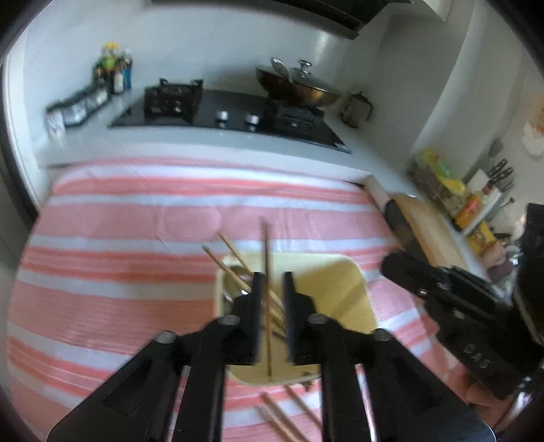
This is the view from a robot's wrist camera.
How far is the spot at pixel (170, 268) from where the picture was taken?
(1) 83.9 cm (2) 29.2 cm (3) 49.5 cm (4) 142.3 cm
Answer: (2) 29.2 cm
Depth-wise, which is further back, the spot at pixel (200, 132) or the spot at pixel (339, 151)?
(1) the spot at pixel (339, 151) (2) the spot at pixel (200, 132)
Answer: (1) the spot at pixel (339, 151)
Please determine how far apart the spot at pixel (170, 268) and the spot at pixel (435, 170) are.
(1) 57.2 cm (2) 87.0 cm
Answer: (2) 87.0 cm
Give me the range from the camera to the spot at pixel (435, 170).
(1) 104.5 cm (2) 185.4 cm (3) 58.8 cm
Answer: (3) 58.8 cm
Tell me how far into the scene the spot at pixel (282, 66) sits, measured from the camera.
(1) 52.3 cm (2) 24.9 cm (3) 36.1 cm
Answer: (3) 36.1 cm
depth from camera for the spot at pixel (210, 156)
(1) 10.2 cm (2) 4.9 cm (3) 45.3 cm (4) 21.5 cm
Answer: (3) 45.3 cm
